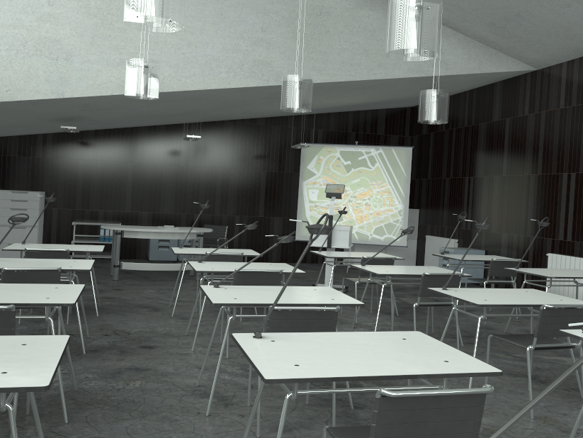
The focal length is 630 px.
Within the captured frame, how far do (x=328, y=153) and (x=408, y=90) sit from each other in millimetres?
2130

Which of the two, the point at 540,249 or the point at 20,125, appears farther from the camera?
the point at 20,125

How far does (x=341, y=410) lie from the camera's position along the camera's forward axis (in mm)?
3812

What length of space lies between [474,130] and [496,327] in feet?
15.4

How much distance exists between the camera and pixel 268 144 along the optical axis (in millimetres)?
11987

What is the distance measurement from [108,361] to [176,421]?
1347 mm

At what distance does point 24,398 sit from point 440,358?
2.57m

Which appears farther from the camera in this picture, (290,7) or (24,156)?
(24,156)

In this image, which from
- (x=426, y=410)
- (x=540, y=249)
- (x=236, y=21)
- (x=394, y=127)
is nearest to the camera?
(x=426, y=410)

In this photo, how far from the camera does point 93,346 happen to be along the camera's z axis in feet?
16.6

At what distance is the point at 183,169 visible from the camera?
457 inches

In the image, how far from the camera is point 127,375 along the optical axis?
4.30m

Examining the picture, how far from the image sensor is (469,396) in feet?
6.56

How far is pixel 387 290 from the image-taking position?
9064 millimetres

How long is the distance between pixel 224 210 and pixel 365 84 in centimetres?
426

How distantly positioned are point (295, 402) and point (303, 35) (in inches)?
211

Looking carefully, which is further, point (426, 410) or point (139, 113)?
point (139, 113)

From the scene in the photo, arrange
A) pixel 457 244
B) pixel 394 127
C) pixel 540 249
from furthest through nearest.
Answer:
pixel 394 127 → pixel 457 244 → pixel 540 249

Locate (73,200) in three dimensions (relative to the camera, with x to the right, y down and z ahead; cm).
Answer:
(-384, -32, 1113)

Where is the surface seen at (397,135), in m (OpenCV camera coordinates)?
(2.14, -1.69, 12.66)

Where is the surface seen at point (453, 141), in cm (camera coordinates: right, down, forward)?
(287, -137, 1104)

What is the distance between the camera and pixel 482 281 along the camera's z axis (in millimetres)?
7181

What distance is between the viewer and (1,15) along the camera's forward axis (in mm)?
7087
